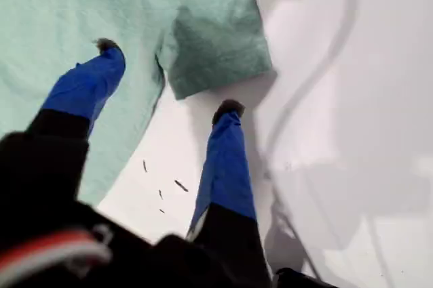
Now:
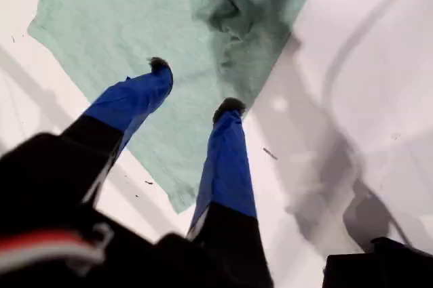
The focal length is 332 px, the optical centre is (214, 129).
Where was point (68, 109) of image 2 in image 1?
out of view
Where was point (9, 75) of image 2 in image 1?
out of view
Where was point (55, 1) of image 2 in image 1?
out of view
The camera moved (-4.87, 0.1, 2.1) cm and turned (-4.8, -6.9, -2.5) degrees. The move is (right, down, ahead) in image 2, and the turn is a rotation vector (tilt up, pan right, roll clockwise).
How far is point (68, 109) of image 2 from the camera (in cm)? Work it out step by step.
Same point in image 1: out of view, so can't triangulate
Estimated depth: about 39.5 cm
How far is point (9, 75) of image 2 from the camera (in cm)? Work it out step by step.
Same point in image 1: out of view, so can't triangulate
Estimated depth: about 42.4 cm
